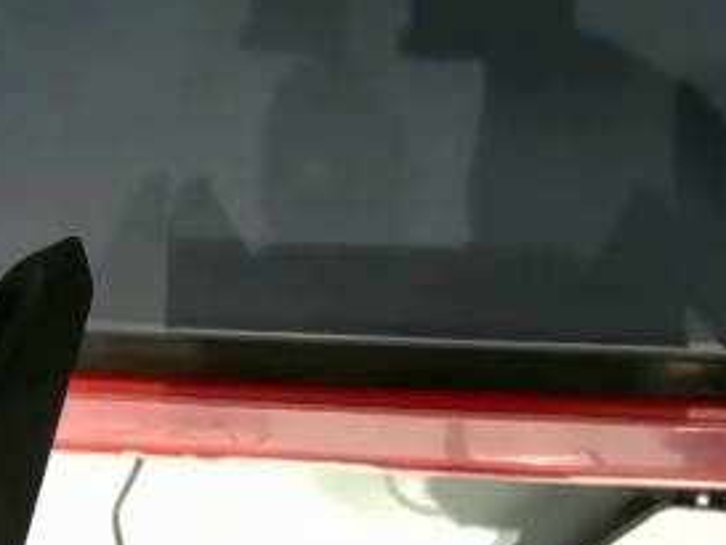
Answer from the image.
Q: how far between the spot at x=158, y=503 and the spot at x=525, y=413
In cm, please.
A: 100.3cm
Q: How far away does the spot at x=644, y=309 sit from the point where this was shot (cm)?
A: 16.6cm
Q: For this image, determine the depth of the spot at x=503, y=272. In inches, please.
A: 6.5in
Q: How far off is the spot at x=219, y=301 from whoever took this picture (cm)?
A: 16.9cm
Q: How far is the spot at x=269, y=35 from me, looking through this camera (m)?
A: 0.173m
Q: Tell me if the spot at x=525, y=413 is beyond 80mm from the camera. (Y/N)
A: Y
